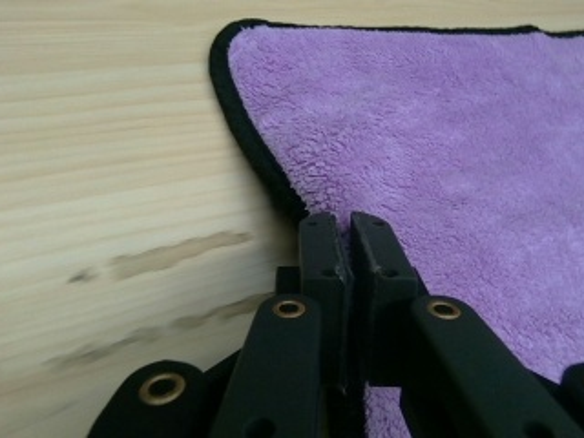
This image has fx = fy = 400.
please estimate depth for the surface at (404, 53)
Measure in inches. 8.0
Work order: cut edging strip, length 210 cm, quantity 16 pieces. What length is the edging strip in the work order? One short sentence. The edging strip is 210 cm long.
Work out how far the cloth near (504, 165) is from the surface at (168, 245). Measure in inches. 6.1
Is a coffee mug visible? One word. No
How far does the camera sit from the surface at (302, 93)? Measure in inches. 6.9
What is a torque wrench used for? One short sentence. It tightens a bolt or nut to a set torque.
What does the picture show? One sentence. A black gripper is at the edge of a fuzzy purple cloth with black trim, lying on a pale wooden surface.
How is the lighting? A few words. Soft and fairly even
